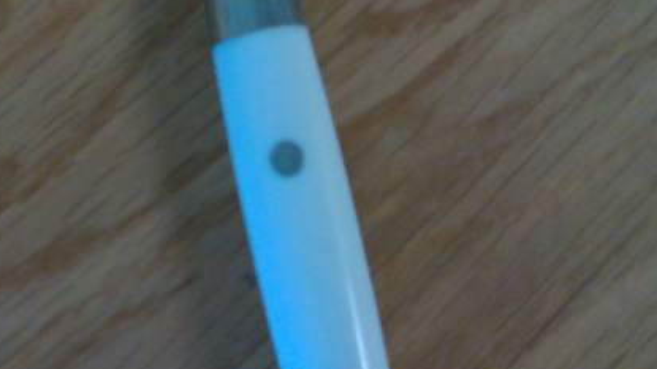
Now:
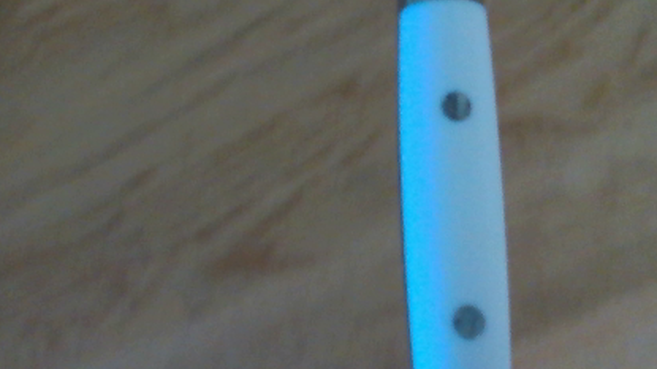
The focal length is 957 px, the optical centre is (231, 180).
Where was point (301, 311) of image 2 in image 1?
out of view
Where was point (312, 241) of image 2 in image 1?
out of view
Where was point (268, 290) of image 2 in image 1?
out of view
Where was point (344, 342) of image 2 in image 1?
out of view
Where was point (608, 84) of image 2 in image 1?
out of view
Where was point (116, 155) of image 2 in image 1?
out of view
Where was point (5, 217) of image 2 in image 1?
out of view
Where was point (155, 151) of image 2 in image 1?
out of view
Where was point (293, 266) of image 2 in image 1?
out of view
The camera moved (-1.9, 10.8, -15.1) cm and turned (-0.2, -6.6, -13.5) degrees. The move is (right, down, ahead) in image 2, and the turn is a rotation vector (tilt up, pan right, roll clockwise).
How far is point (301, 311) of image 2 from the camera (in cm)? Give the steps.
In image 1: out of view, so can't triangulate
Depth by eye ≈ 30.0 cm
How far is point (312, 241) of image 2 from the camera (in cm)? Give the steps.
In image 1: out of view, so can't triangulate
Depth by eye ≈ 30.2 cm
